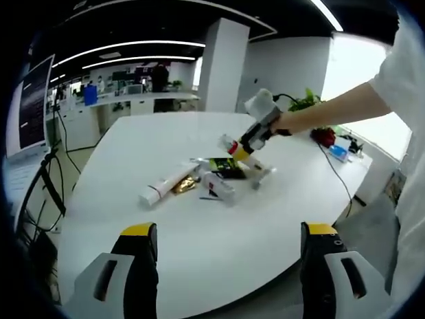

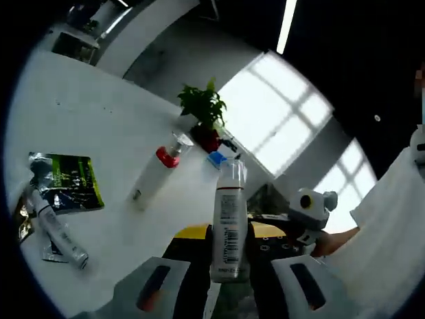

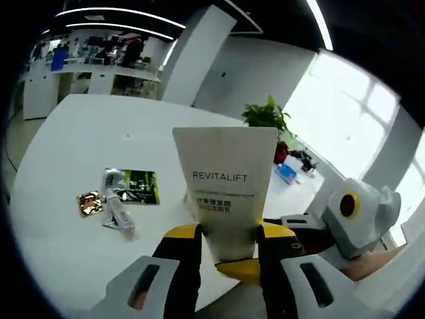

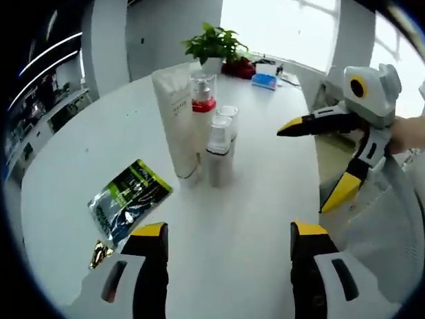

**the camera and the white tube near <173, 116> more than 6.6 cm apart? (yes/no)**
yes

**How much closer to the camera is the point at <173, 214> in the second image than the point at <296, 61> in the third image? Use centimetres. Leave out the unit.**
146.7

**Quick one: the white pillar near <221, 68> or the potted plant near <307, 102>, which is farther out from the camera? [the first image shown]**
white pillar

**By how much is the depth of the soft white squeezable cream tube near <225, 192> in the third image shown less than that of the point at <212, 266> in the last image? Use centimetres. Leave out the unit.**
7.2

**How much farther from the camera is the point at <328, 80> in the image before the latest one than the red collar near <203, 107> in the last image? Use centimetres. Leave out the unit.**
128.1

